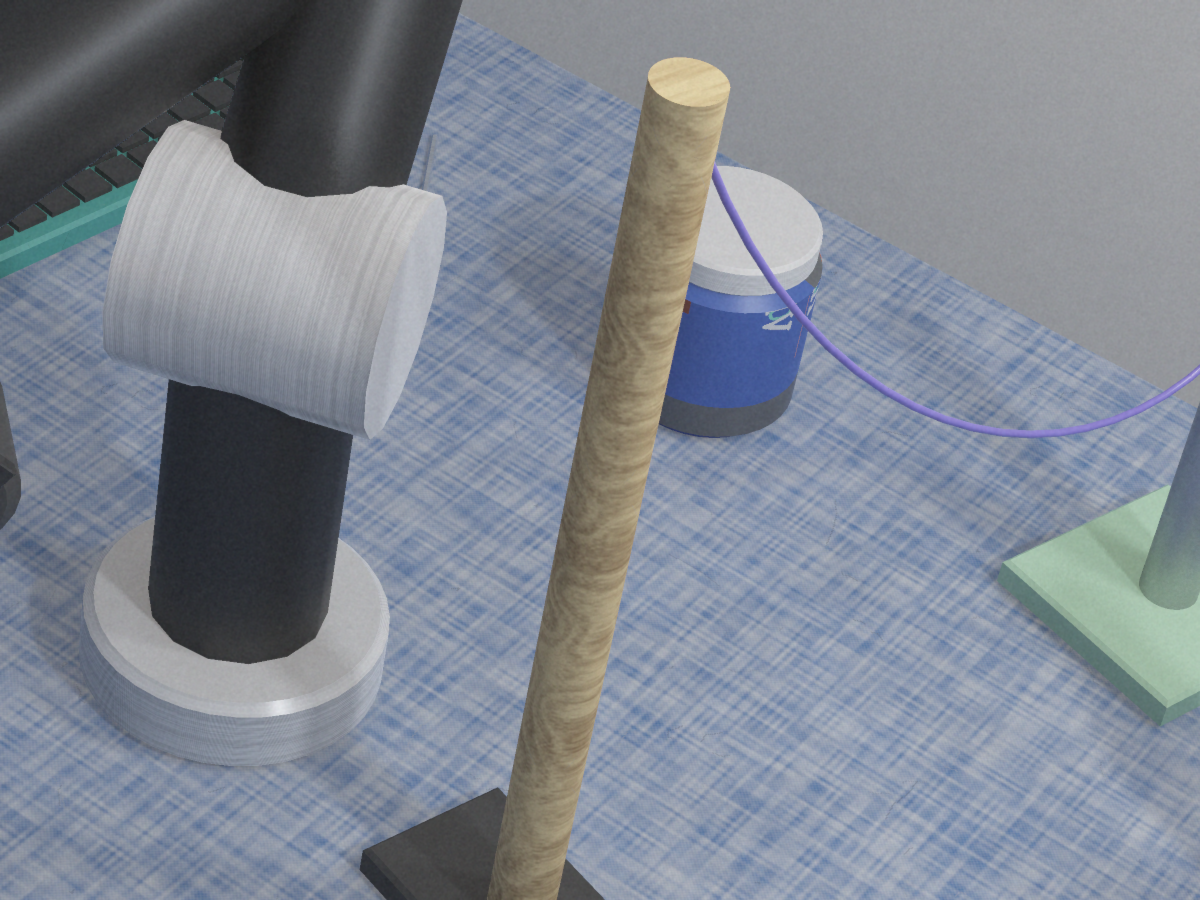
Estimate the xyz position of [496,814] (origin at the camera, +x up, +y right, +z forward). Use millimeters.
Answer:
(-140, -40, 1416)

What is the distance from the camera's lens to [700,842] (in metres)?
1.44

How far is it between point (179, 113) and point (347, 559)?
0.33 m

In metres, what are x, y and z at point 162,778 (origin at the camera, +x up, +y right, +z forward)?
(-0.127, -0.170, 1.424)

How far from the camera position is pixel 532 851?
1.34 m

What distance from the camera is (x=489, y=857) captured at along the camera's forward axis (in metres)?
1.40

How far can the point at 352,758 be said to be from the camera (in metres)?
1.45

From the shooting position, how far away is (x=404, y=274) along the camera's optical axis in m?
1.31

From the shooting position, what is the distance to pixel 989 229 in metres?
2.05

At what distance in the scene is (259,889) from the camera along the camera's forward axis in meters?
1.39

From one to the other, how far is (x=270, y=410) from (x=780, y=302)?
31.2 cm

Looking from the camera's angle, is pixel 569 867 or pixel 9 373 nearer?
pixel 569 867

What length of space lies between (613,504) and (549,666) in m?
0.08

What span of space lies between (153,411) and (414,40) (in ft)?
1.04

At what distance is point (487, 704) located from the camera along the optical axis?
1.48 meters

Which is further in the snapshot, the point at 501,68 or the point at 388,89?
the point at 501,68

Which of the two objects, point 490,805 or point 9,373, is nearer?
point 490,805

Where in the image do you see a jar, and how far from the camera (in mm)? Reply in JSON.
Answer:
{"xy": [741, 311], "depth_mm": 1574}
